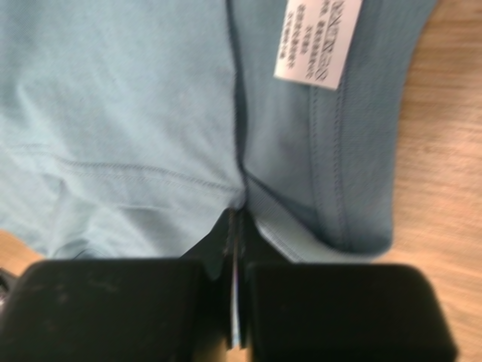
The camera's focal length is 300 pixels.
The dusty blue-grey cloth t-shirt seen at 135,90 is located 8 centimetres from the end effector's fingertips.
